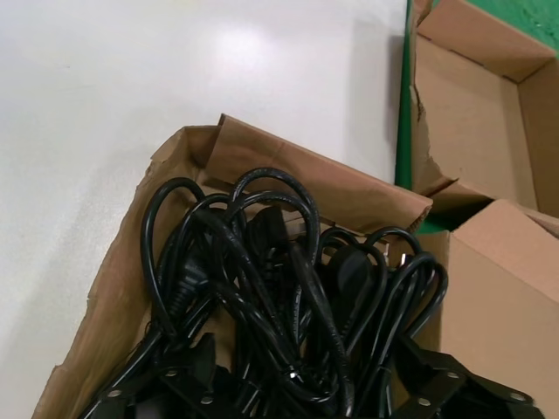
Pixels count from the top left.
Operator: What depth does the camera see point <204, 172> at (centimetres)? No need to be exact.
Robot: ~26 centimetres.
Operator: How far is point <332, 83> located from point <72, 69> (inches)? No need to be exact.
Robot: ~9 inches.
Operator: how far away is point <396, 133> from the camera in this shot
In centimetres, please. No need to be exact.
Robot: ~36 centimetres.
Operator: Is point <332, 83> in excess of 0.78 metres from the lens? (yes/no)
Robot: No.
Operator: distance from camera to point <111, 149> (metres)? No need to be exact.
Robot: ~0.26 metres.
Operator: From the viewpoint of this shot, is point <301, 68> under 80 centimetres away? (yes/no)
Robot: Yes.
